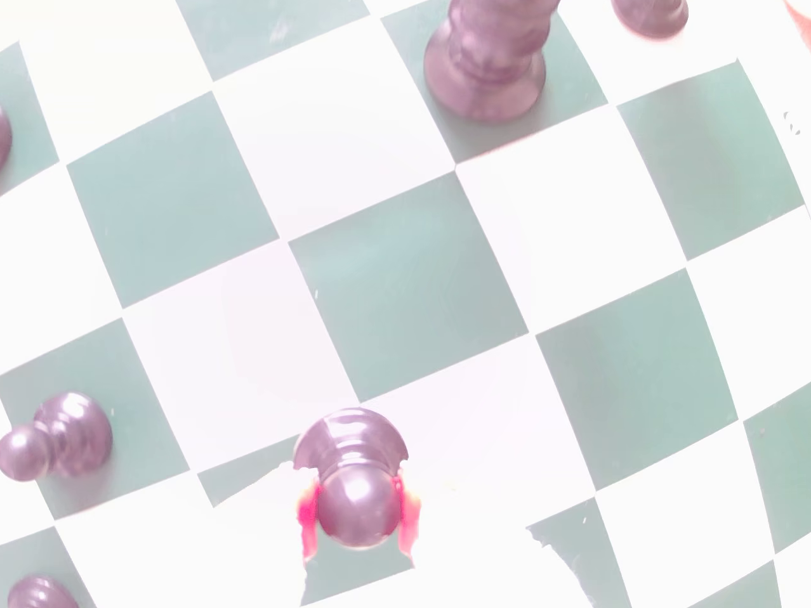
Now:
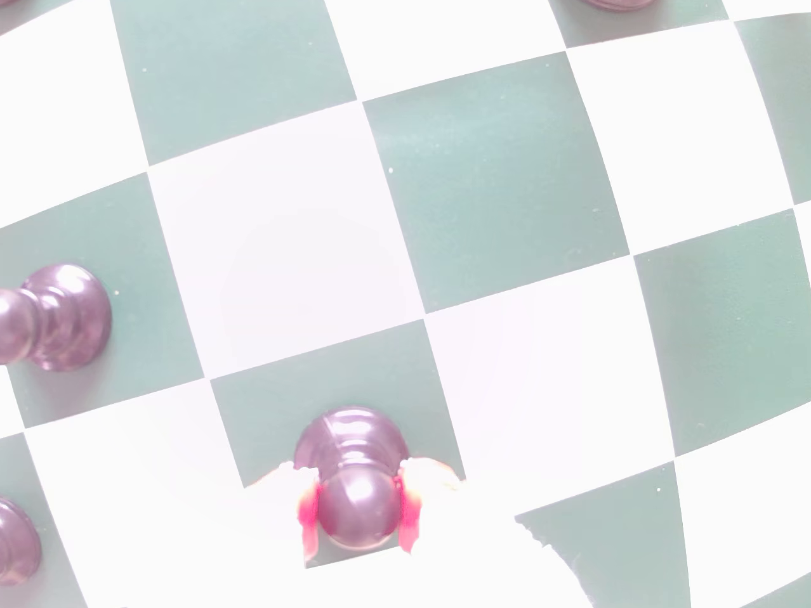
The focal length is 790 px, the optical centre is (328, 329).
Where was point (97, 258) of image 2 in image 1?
[93, 386]
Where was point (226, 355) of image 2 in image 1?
[205, 454]
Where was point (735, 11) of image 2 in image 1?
[615, 96]
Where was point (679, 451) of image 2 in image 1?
[598, 487]
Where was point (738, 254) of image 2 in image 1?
[631, 317]
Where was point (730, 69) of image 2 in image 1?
[615, 148]
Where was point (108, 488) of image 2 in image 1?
[127, 565]
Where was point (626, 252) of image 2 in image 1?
[526, 331]
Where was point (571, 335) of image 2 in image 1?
[483, 409]
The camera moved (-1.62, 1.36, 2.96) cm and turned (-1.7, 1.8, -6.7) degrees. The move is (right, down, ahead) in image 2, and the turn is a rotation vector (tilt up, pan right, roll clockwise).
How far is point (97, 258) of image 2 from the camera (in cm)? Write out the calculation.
Match in image 1: (93, 386)
Lens distortion: too large to triangulate
Estimated depth ≈ 13.1 cm
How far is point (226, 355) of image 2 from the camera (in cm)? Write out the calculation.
Match in image 1: (205, 454)
Lens distortion: small
Corrected for the turn = (205, 454) rotated by (1.7, -1.8, 6.7) degrees = (168, 414)
Disparity in y = 414 − 355 = 59 px
Pixels from centre = 414 − 329 = 85 px
Depth = (focal length × move down − pixels from centre × move ahead) / disparity = (790 × 1.36 − 85 × 2.96) / 59 = (1074.4 − 251.6) / 59 = 822.8 / 59 = 13.9 cm
